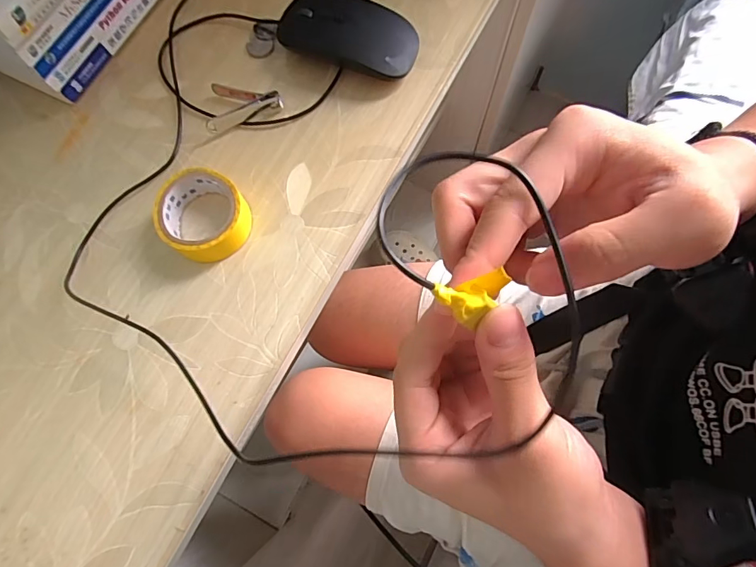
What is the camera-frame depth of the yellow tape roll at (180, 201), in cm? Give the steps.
Edge pixels: (152, 215), (252, 215)
Actual span across the line of sight ≈ 7.0 cm
Span in pixels = 252 − 152 = 100 px
Focal length ≈ 430 px
Distance from the camera = focal length × actual span / span in pixels = 430 × 7.0 / 100 = 30.1 cm
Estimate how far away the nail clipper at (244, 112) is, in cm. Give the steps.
Edge pixels: (212, 90), (281, 98)
Actual span across the line of sight ≈ 5.4 cm
Span in pixels = √((281 − 212)² + (98 − 90)²) = 69 px
Distance from the camera = focal length × actual span / span in pixels = 430 × 5.4 / 69 = 33.7 cm
